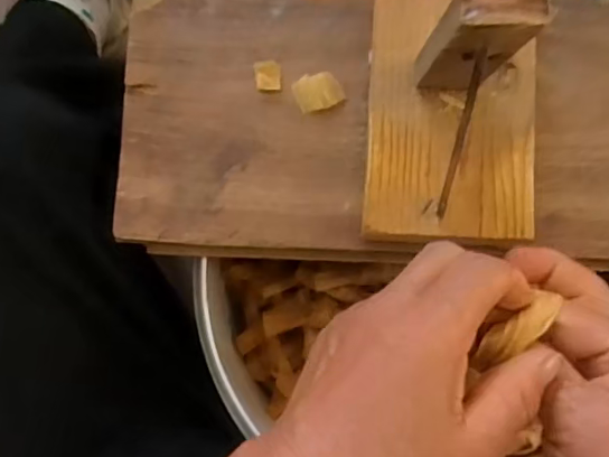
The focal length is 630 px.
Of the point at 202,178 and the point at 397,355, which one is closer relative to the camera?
the point at 397,355

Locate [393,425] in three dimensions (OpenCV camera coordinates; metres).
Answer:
(0.031, 0.069, 0.224)

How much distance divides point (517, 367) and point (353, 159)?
0.529 ft

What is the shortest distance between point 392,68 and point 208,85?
0.350 feet

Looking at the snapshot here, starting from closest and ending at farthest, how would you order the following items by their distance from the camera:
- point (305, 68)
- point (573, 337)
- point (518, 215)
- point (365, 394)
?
1. point (365, 394)
2. point (573, 337)
3. point (518, 215)
4. point (305, 68)

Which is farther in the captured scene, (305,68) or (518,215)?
(305,68)

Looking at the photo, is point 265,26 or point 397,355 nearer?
point 397,355

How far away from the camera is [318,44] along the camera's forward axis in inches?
14.89

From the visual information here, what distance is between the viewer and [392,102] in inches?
13.76

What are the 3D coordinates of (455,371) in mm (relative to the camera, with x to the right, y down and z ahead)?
(54, 51, 231)

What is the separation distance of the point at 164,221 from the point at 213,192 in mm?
33

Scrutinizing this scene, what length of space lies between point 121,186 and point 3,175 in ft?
0.207

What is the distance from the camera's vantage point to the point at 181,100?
369 mm

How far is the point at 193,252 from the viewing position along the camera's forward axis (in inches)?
14.37

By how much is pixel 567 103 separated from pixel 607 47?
1.57 inches

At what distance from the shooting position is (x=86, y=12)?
574mm

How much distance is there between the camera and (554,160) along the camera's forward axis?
14.37 inches

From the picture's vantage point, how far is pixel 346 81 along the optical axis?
1.220 ft

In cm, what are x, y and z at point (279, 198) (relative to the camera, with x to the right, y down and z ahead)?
(-1.4, -1.7, 36.0)

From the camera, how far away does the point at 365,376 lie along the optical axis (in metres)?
0.231

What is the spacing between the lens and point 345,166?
0.363 m

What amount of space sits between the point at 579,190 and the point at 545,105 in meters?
0.052

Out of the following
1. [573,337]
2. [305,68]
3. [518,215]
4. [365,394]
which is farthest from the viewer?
[305,68]
